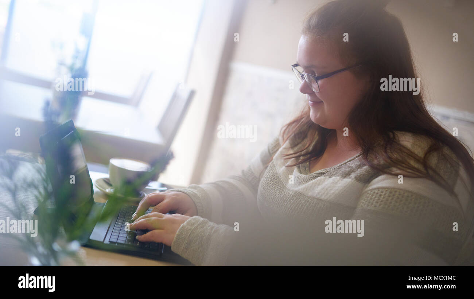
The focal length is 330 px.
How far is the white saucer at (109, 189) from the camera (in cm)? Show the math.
Edge pixels: (94, 181), (141, 199)
Physical size ~ 14.9 cm
Size in pixels = sqrt((141 - 94)**2 + (199 - 181)**2) = 50 px
Distance from the camera = focal length * physical size / size in pixels = 330 * 14.9 / 50 = 98.3 cm
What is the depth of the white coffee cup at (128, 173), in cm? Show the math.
Edge pixels: (108, 169), (149, 169)
Physical size ~ 12.0 cm
Size in pixels = 149 - 108 = 41 px
Distance from the camera = focal length * physical size / size in pixels = 330 * 12.0 / 41 = 96.6 cm
